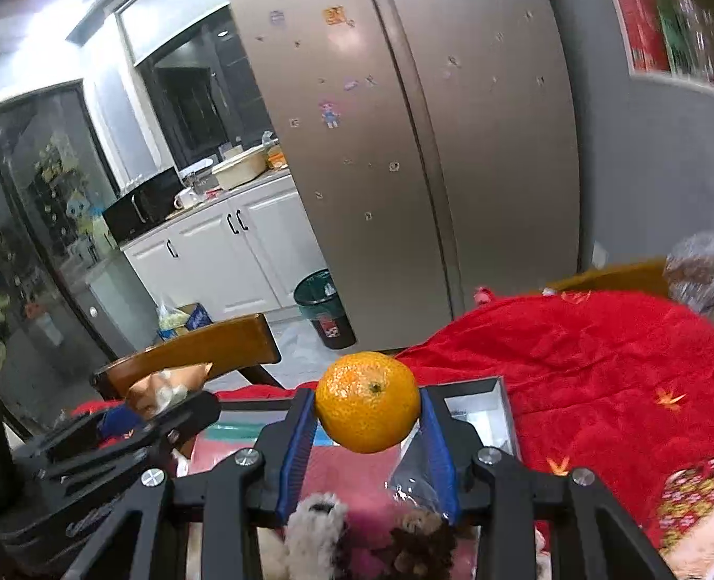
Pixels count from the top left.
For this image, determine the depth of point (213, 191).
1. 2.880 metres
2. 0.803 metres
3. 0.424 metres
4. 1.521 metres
4.

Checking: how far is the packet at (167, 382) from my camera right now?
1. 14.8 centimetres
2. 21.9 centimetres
1.

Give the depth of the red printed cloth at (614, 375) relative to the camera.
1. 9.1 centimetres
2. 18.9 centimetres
2.

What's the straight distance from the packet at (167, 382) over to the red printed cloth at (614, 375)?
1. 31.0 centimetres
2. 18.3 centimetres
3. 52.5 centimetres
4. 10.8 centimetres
1.

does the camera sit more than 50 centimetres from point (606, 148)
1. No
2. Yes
2.

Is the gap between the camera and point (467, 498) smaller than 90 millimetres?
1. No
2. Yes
2.

